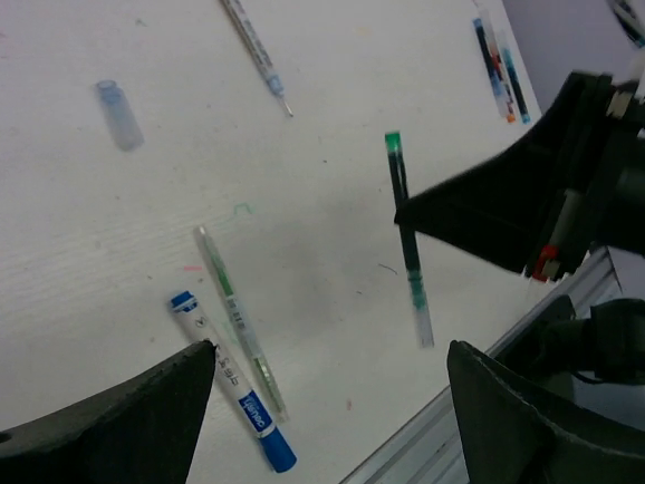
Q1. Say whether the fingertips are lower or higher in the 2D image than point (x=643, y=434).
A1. higher

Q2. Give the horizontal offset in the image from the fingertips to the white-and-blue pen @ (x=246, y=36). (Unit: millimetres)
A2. left by 83

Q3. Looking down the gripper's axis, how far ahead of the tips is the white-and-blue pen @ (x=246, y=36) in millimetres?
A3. 297

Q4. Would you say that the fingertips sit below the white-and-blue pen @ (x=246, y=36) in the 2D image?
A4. yes

